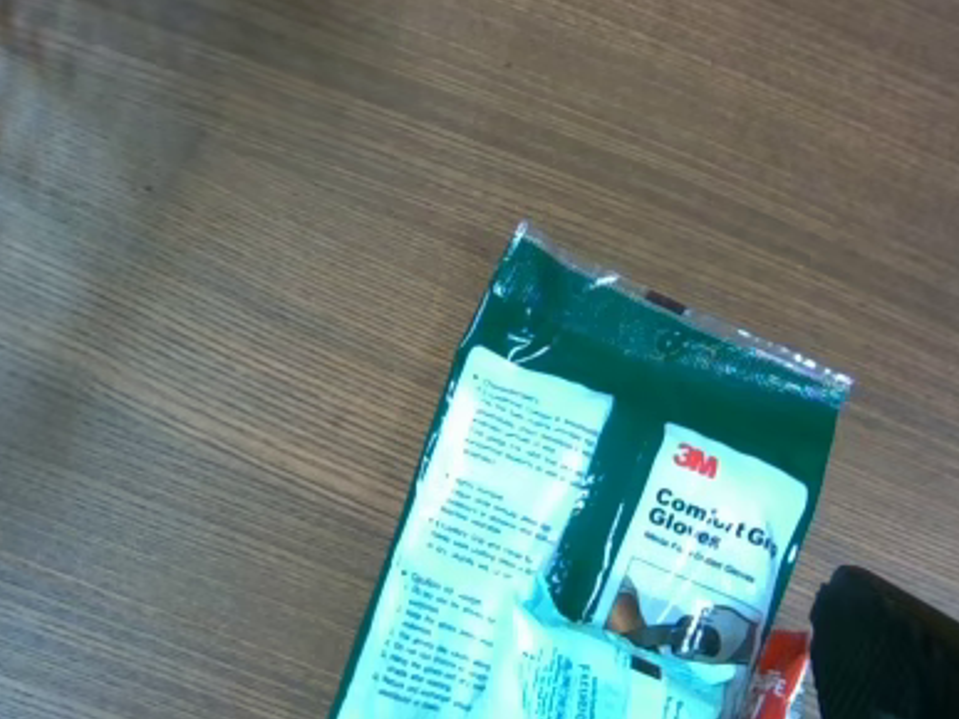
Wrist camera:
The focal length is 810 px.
In standard pixel coordinates, does the long green packet @ (618, 484) have a larger x-coordinate than the red packet @ (771, 717)? -> no
Of the right or left border of the picture, which does the red packet @ (771, 717) sit away from? -> left
If a rail moved the gripper sideways until it reached the long green packet @ (618, 484), would it carry the gripper right or left in the camera image? -> right
